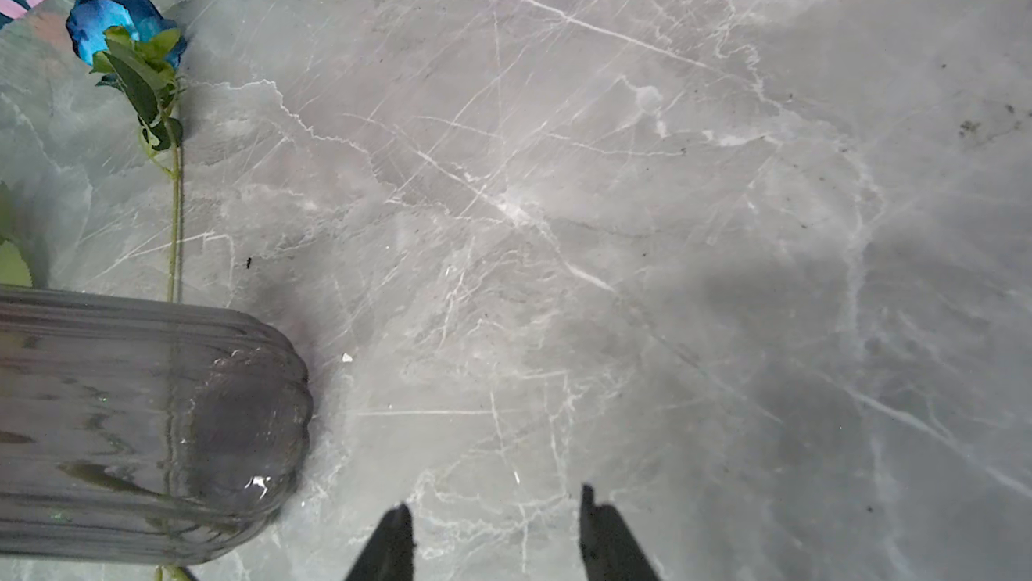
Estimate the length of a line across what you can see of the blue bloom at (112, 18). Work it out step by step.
Physical span ≈ 6.3 cm
Edge pixels: (70, 35), (152, 4)
Apparent span = √((152 - 70)² + (35 - 4)²) = 88 px
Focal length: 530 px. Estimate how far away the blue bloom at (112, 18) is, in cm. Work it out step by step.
Distance from the camera = focal length · physical span / apparent span = 530 · 6.3 / 88 = 37.9 cm
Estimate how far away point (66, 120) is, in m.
0.491
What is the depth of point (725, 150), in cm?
20.5
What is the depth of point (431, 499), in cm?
20.9
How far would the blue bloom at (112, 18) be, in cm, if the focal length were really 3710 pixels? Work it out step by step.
Distance from the camera = focal length · physical span / apparent span = 3710 · 6.3 / 88 = 265.6 cm
